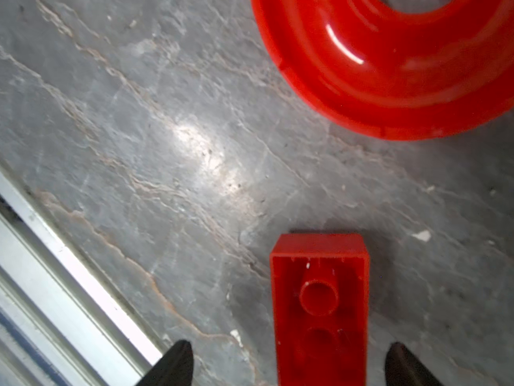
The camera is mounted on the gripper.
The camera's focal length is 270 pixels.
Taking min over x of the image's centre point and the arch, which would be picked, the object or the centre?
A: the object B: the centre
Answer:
B
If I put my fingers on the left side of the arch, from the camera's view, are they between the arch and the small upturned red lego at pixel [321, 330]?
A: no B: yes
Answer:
B
